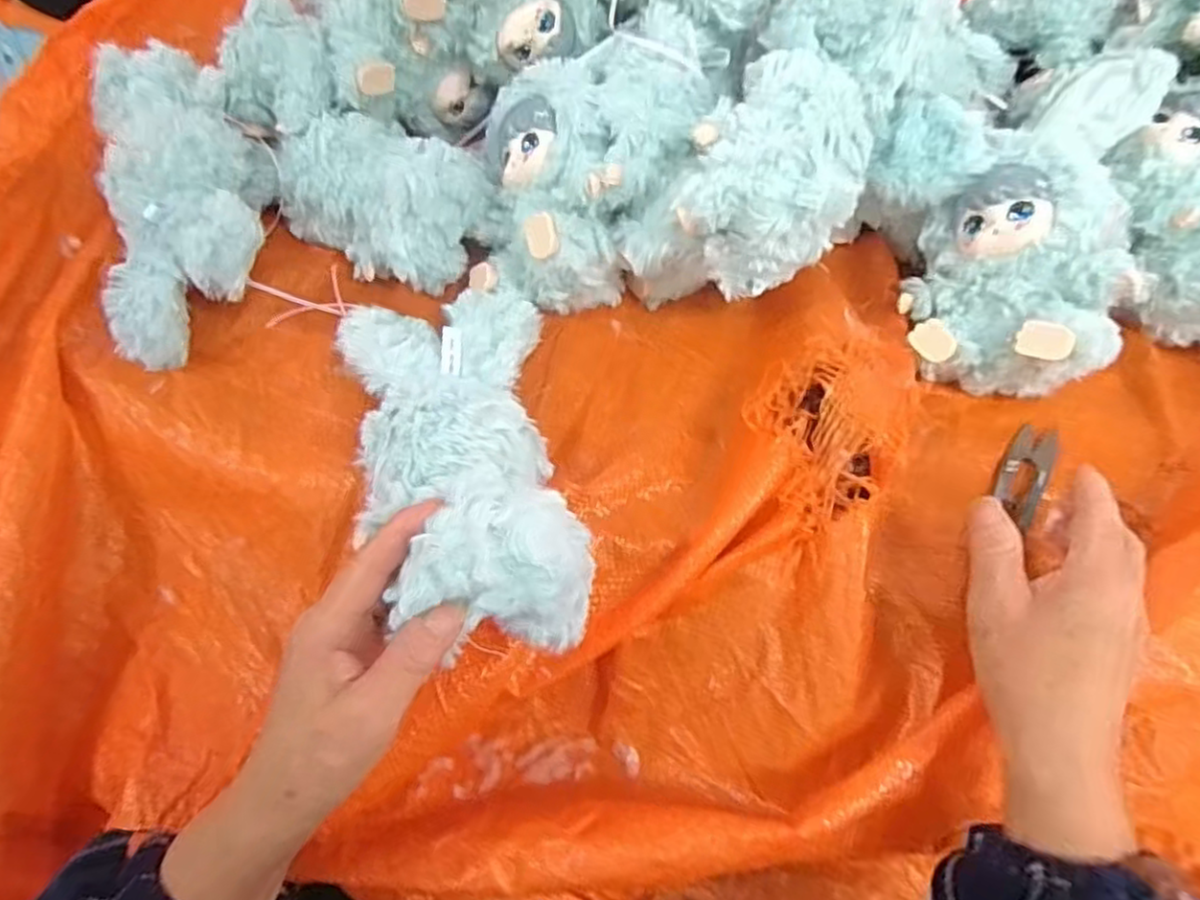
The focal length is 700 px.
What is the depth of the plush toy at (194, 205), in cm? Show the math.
Edges: (155, 41), (173, 369)
Actual size ≈ 21.1 cm
Apparent size = √((173 − 155)² + (369 − 41)²) = 328 px
Distance = focal length × actual size ÷ apparent size = 700 × 21.1 ÷ 328 = 45.0 cm
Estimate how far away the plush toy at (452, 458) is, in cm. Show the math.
Edges: (476, 289), (530, 646)
Actual size ≈ 18.9 cm
Apparent size = √((530 − 476)² + (646 − 289)²) = 361 px
Distance = focal length × actual size ÷ apparent size = 700 × 18.9 ÷ 361 = 36.6 cm
